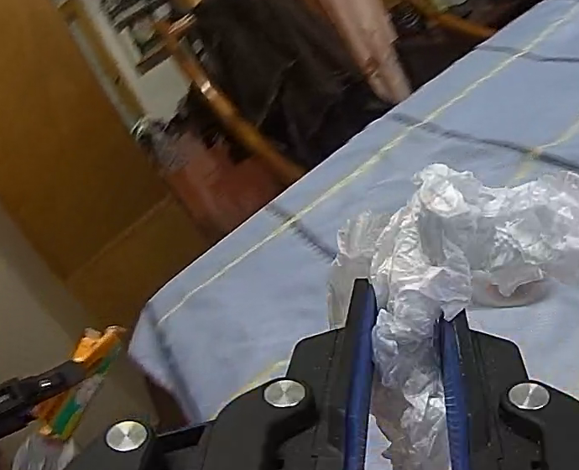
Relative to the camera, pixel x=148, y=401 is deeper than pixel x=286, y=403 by 1583 millimetres.
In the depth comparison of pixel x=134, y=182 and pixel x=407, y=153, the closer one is pixel x=407, y=153.
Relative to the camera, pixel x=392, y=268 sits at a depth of 119 millimetres.
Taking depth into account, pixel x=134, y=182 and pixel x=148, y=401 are 744 millimetres apart.
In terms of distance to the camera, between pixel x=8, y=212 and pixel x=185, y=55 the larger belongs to pixel x=8, y=212.
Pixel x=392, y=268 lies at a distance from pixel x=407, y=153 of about 375 millimetres.
